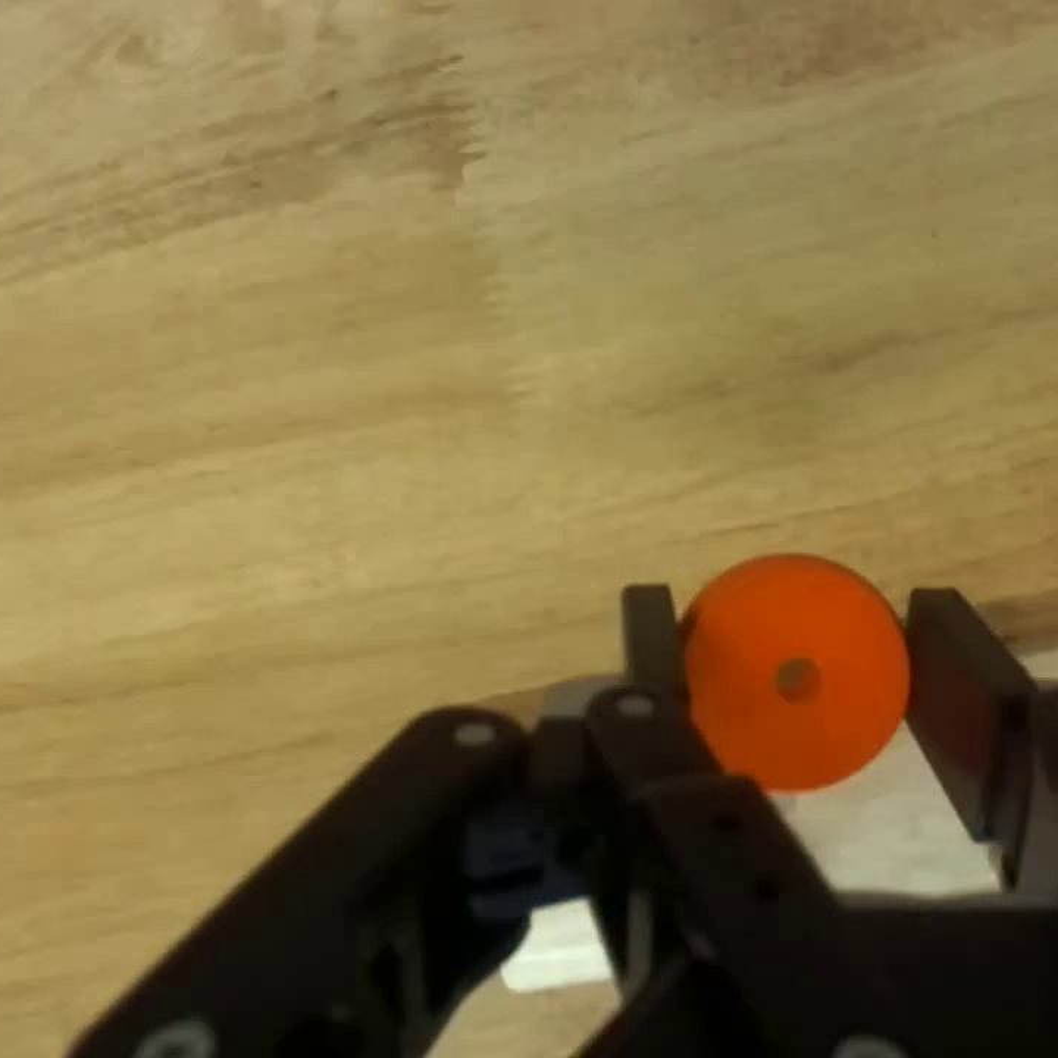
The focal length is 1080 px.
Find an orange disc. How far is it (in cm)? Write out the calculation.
Pixel: (797, 663)
Opposite edges: (780, 555), (815, 788)
Span in pixels = √((815 − 780)² + (788 − 555)²) = 236 px
True span ≈ 3.6 cm
Depth = focal length × true span / span in pixels = 1080 × 3.6 / 236 = 16.5 cm
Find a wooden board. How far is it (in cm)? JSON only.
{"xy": [372, 321], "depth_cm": 22.4}
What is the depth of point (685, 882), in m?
0.089
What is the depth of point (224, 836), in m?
0.247
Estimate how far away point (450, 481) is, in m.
0.228
